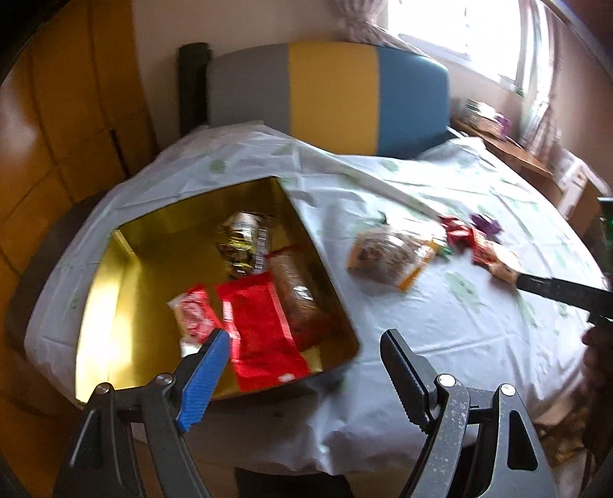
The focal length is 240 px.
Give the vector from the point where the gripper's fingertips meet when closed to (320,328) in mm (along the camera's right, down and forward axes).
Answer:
(15, 19, 74)

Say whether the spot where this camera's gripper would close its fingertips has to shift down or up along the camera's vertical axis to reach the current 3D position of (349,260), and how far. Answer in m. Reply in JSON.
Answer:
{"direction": "up", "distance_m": 0.044}

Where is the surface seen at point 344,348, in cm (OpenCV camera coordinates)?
(3.6, 7.2, 19.9)

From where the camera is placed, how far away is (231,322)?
0.207 metres

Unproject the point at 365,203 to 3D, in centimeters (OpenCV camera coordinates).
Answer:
(9.8, -10.3, 35.8)

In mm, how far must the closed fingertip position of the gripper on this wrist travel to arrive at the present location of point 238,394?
66

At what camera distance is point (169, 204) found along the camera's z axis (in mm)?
300

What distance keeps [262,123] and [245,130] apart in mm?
117

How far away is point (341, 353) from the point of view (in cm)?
20.4

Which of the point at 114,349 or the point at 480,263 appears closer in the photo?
the point at 114,349

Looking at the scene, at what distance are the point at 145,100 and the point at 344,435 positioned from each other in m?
1.661

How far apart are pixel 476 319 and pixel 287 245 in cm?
25.5

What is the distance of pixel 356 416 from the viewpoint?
16.8cm

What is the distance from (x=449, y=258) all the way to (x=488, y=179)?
1.393 ft

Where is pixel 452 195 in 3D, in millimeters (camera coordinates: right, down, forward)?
(304, -148, 397)

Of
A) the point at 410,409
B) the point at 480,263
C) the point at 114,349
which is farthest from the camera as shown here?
the point at 480,263

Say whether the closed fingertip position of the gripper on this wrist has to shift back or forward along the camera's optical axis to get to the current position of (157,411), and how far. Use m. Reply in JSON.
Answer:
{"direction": "back", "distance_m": 0.079}

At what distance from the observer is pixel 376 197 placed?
373 mm

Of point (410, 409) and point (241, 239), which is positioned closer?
point (410, 409)

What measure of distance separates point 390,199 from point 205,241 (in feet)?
0.995

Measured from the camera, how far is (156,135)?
42.56 inches

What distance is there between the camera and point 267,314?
0.690ft

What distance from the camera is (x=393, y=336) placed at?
100 millimetres

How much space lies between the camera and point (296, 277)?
23.2cm

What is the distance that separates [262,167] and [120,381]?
0.442 metres

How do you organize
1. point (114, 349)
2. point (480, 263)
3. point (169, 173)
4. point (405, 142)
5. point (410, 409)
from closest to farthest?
point (410, 409)
point (114, 349)
point (480, 263)
point (169, 173)
point (405, 142)

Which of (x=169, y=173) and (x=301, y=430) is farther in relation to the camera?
(x=169, y=173)
